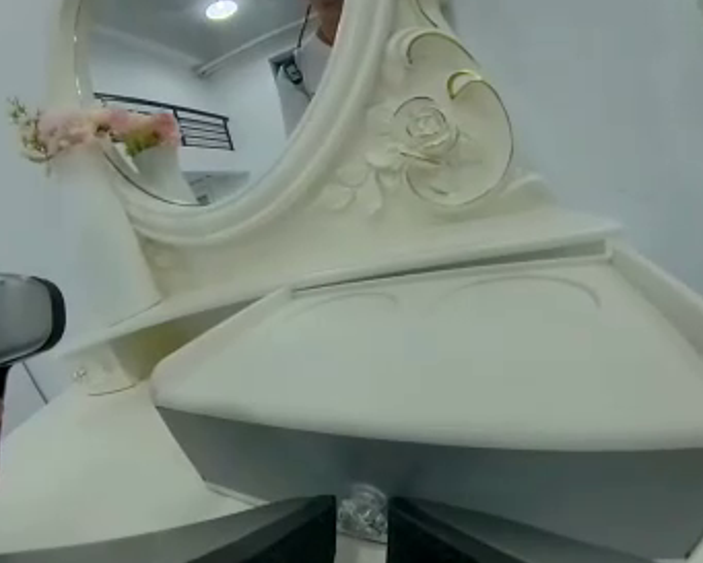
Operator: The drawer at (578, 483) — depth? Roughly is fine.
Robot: 60 mm.
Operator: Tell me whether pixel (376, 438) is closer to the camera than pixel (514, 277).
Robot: Yes.
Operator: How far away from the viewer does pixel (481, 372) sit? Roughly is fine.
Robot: 93 mm.
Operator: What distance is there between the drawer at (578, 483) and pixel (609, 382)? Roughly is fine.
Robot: 30 mm.
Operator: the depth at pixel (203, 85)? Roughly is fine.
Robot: 5185 mm.
